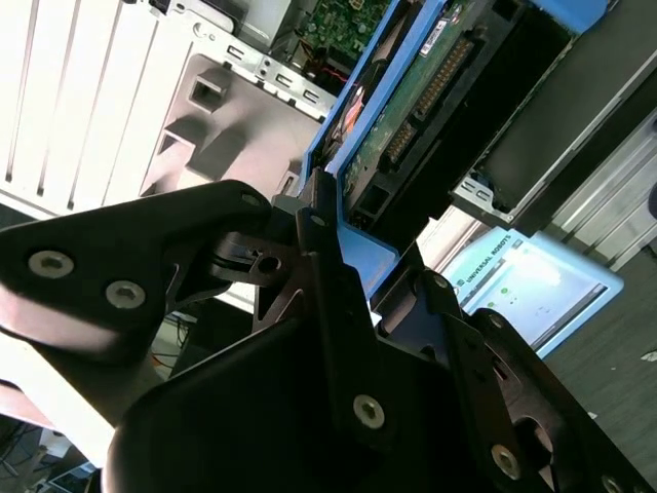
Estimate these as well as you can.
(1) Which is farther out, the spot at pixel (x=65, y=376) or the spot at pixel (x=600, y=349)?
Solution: the spot at pixel (x=600, y=349)
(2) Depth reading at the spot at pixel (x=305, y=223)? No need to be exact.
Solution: 11 centimeters
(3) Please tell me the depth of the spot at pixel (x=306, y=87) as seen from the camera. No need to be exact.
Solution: 29 centimeters
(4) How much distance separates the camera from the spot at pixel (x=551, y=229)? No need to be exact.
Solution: 53 centimeters
